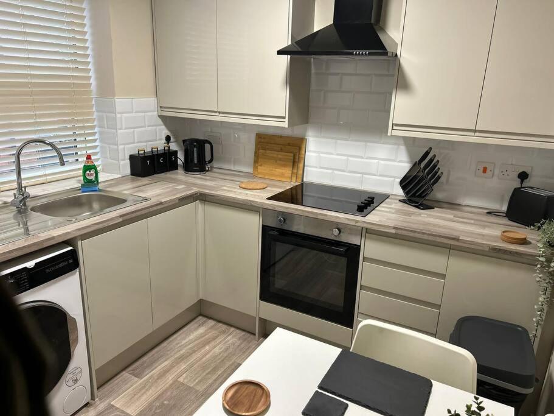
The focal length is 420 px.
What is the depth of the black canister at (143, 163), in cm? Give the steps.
Endpoints: (143, 150), (143, 177)
Real size ~ 18.5 cm
Size in pixels = 177 - 150 = 27 px
Depth = focal length * real size / size in pixels = 420 * 18.5 / 27 = 287.8 cm
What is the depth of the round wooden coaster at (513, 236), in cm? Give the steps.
Endpoints: (500, 234), (527, 240)
Real size ~ 12.5 cm
Size in pixels = sqrt((527 - 500)**2 + (240 - 234)**2) = 28 px
Depth = focal length * real size / size in pixels = 420 * 12.5 / 28 = 187.5 cm
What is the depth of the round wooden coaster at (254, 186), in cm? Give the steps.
Endpoints: (238, 185), (267, 185)
Real size ~ 18.2 cm
Size in pixels = 267 - 238 = 29 px
Depth = focal length * real size / size in pixels = 420 * 18.2 / 29 = 263.6 cm
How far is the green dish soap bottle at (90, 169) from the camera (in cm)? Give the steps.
Endpoints: (89, 153), (89, 184)
Real size ~ 17.4 cm
Size in pixels = 184 - 153 = 31 px
Depth = focal length * real size / size in pixels = 420 * 17.4 / 31 = 235.7 cm
